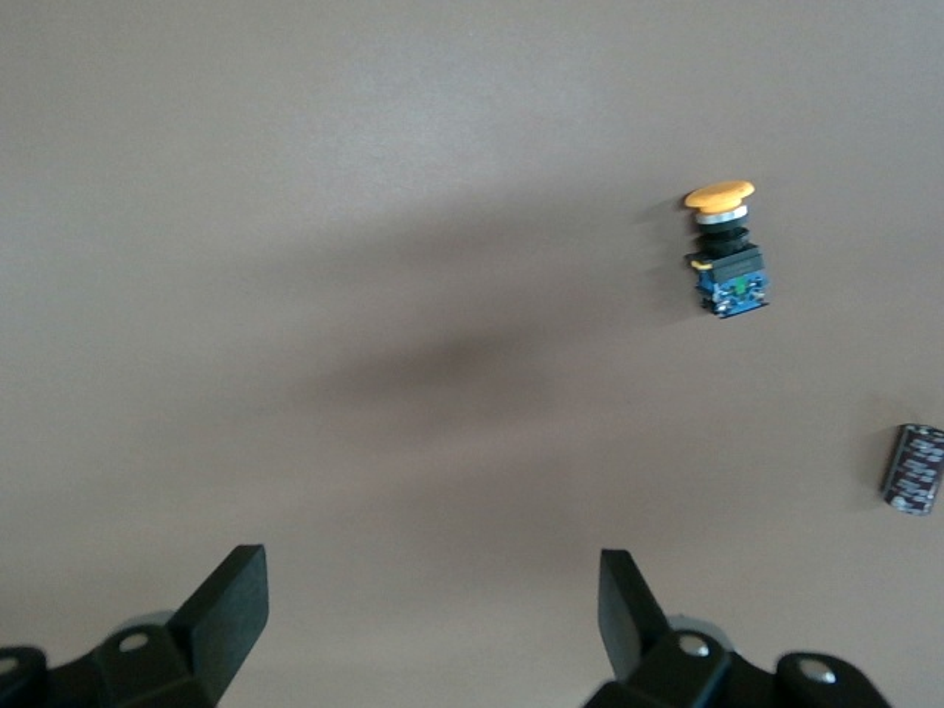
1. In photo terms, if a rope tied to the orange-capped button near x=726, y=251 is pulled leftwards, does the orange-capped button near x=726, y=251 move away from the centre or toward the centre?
toward the centre
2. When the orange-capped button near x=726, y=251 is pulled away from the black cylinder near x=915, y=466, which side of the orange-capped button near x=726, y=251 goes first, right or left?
left
